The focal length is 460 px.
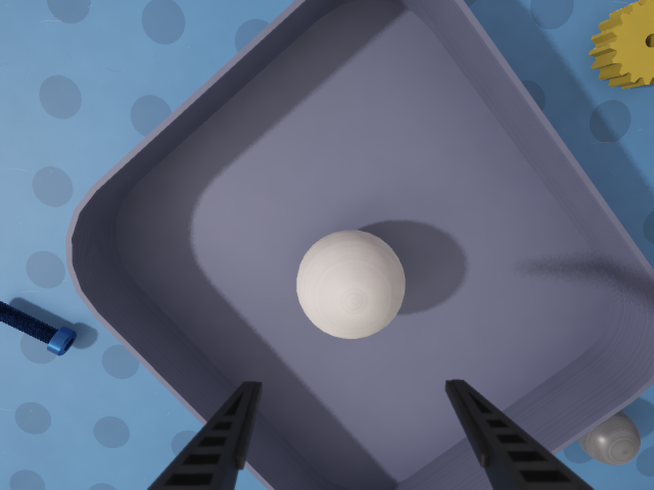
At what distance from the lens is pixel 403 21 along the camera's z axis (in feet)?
0.936

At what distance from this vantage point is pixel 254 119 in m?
0.297

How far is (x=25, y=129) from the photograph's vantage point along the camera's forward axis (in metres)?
0.300

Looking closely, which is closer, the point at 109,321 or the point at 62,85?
the point at 109,321

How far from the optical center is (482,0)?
286 millimetres

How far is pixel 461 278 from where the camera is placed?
0.321 meters

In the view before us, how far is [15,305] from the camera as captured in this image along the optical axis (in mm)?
326

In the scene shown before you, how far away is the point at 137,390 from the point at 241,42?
0.836 ft

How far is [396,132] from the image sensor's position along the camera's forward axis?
29.9 cm

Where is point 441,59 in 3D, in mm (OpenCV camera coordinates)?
(72, -116, 290)

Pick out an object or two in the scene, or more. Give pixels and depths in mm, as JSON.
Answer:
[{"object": "ball", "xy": [351, 284], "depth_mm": 253}, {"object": "gear", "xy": [626, 46], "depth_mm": 271}, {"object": "bin", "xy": [404, 173], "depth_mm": 305}, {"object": "bolt", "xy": [38, 329], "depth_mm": 316}]

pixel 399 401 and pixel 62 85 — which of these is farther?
pixel 399 401

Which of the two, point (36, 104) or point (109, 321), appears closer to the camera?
point (109, 321)

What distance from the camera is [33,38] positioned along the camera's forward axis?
0.289 m

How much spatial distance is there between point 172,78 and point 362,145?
0.422 ft

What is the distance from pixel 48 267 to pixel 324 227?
0.193 metres

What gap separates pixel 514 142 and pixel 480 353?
0.149 m

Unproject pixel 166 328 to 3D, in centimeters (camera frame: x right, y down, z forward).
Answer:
(-10.9, 5.6, 31.3)
